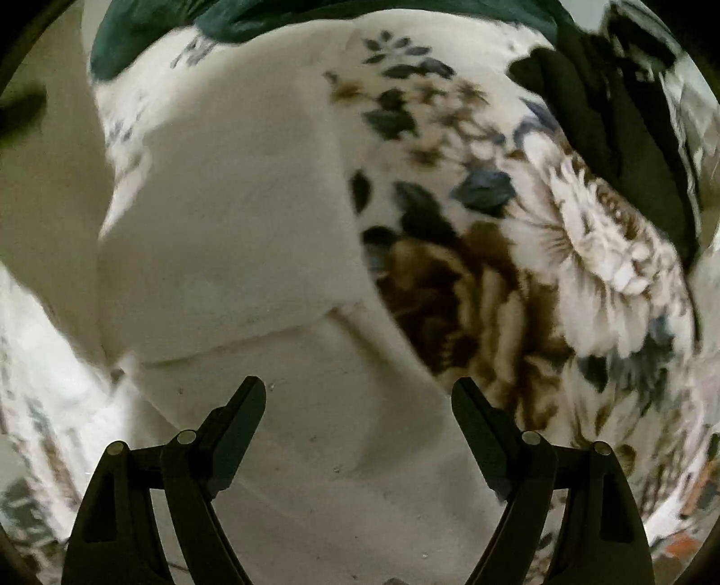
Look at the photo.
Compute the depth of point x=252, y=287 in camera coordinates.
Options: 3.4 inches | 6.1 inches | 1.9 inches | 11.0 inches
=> 6.1 inches
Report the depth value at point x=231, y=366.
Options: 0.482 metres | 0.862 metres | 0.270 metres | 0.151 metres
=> 0.151 metres
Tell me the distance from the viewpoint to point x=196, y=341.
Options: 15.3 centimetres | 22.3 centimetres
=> 15.3 centimetres
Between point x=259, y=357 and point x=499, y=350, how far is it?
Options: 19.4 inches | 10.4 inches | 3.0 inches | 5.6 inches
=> 5.6 inches
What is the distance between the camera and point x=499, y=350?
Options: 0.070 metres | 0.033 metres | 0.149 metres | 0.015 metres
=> 0.149 metres
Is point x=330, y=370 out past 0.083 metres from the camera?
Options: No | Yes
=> Yes
